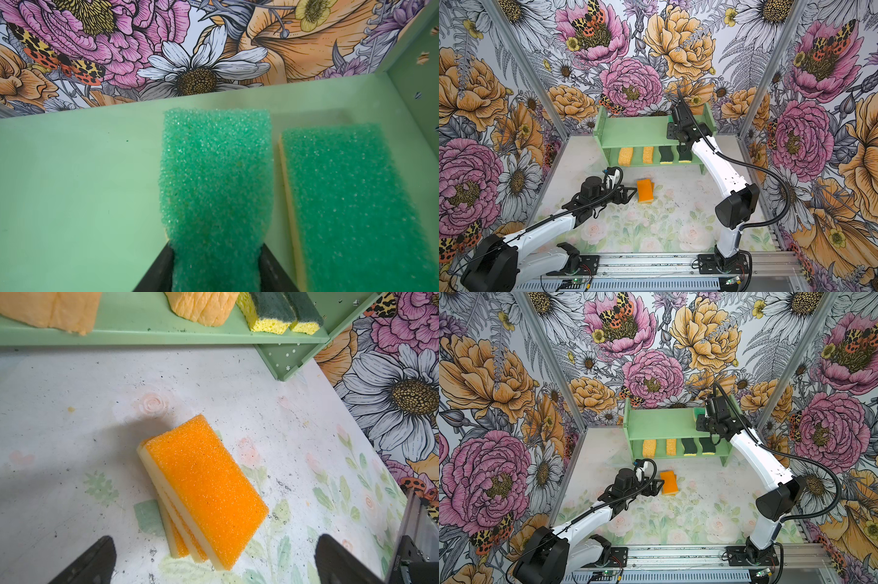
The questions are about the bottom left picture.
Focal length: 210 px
Operator: I'm about to grab the orange-topped sponges at (x=204, y=489). How wide is it? Answer in cm. A rough figure will do. Just the number.
Robot: 7
Operator: i need the depth for the orange-topped sponges at (x=204, y=489)
Answer in cm. A rough figure will do. Just the number.
Robot: 18
